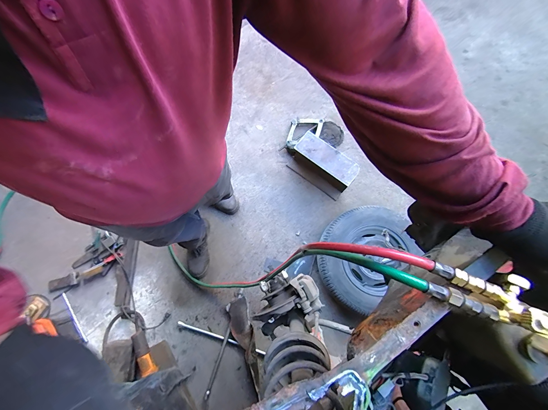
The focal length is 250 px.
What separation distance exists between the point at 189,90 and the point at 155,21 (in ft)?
0.249

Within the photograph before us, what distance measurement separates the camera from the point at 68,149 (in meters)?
0.225

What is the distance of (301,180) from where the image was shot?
57.54 inches

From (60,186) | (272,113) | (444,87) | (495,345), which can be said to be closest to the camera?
(444,87)

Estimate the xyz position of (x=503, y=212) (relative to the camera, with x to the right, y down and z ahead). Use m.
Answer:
(0.263, 0.008, 0.284)

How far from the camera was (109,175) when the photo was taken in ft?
0.897

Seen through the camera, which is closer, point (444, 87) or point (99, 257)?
point (444, 87)

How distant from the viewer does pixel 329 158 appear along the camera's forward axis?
1.235 metres

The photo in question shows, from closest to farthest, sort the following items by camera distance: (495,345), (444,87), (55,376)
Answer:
(55,376) < (444,87) < (495,345)

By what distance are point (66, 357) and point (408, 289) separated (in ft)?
1.472

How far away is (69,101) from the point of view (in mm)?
199

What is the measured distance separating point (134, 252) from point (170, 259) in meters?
0.198

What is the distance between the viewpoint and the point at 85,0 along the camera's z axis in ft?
0.513

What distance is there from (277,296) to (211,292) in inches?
23.24

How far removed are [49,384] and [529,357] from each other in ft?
1.839

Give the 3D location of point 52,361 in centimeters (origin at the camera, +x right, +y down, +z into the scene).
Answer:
(-18.6, 13.2, 20.9)

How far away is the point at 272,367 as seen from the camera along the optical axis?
505mm

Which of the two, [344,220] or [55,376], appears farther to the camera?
[344,220]

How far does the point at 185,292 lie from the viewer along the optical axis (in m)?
1.305

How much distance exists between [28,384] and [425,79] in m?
0.432

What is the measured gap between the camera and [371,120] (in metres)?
0.276

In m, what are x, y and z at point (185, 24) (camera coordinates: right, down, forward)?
(-0.072, -0.146, 0.201)
